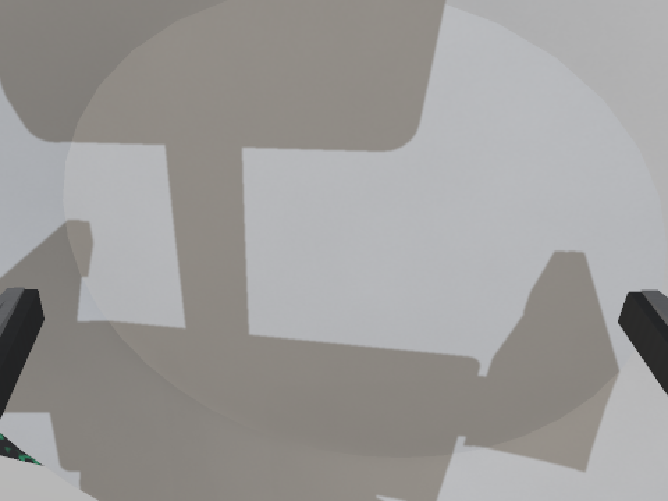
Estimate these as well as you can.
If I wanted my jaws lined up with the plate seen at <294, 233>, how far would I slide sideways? 0.5 centimetres left.
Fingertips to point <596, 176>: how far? Roughly 5.2 centimetres.
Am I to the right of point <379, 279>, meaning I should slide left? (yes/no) No.
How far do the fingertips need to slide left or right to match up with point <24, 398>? 7.6 centimetres left.
